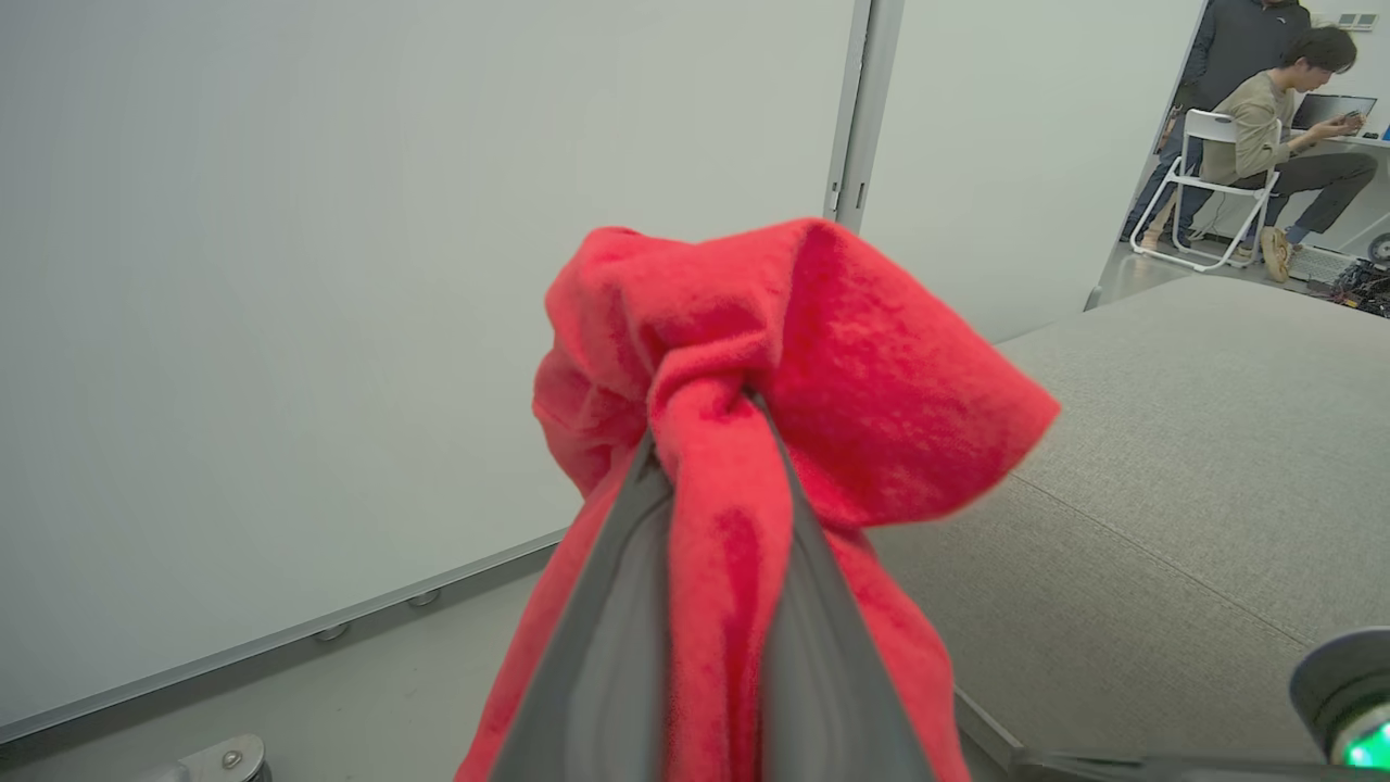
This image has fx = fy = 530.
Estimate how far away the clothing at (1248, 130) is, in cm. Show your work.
True size ≈ 40.5 cm
Edges: (1244, 177), (1253, 76)
Apparent size = √((1253 − 1244)² + (177 − 76)²) = 101 px
Distance = focal length × true size ÷ apparent size = 530 × 40.5 ÷ 101 = 212.5 cm
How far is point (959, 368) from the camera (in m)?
0.087
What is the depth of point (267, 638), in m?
0.517
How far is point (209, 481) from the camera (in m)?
0.430
